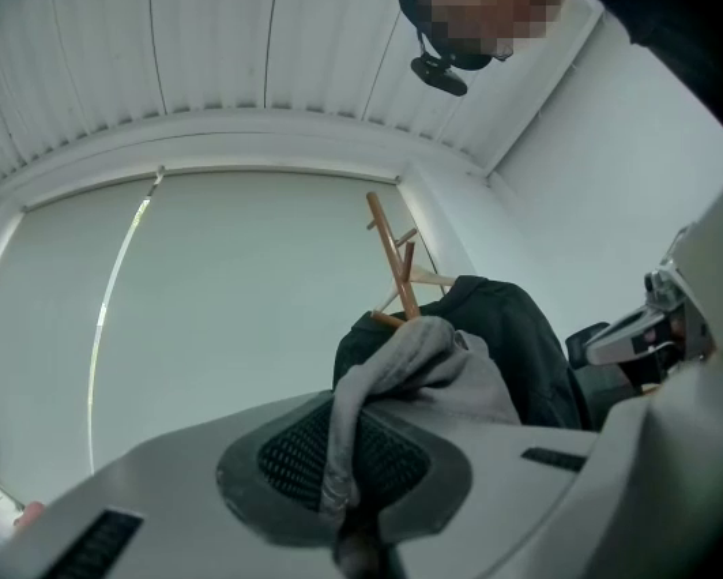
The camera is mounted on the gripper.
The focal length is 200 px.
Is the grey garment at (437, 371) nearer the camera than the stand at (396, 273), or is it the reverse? The grey garment is closer.
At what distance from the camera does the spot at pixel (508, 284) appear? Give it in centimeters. That's 40.4 cm.
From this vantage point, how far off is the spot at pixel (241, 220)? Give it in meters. 1.010 m.
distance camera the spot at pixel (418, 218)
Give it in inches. About 55.9 in from the camera.
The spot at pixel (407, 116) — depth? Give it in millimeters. 1408 mm, roughly.
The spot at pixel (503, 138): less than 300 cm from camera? Yes
